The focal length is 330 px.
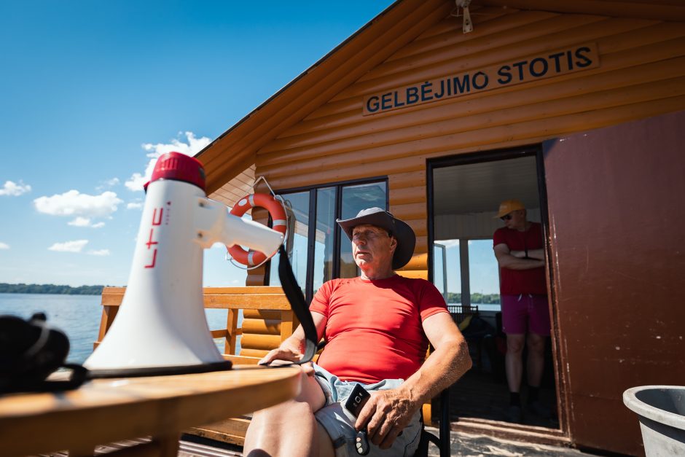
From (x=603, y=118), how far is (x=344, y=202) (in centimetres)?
223

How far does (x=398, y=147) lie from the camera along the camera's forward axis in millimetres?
3232

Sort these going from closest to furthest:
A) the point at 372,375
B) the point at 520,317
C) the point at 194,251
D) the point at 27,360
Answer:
the point at 27,360 < the point at 194,251 < the point at 372,375 < the point at 520,317

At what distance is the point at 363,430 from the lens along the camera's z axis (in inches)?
40.2

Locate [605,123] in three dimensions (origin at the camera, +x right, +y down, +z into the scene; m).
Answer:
(1.99, -0.79, 2.53)

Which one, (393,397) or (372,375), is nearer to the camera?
(393,397)

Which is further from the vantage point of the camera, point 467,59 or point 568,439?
point 467,59

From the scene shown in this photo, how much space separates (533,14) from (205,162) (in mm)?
3400

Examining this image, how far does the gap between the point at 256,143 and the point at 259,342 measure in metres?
2.20

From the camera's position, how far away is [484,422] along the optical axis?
2504mm

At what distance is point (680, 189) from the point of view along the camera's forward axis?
6.76 feet

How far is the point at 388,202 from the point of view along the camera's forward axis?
3.14m

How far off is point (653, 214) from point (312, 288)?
8.94ft

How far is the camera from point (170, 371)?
0.50m

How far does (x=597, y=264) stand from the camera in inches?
87.6

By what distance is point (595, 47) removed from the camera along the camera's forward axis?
2.66 m

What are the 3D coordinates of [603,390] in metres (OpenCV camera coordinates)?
(1.62, 1.00, 2.08)

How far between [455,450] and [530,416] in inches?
42.1

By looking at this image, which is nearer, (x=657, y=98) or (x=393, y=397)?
(x=393, y=397)

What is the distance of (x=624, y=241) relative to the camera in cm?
217

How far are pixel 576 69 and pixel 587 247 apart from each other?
147 cm

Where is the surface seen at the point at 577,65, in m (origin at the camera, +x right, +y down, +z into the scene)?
(1.89, -1.31, 2.69)

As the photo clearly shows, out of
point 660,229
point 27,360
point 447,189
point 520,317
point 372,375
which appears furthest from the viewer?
point 447,189
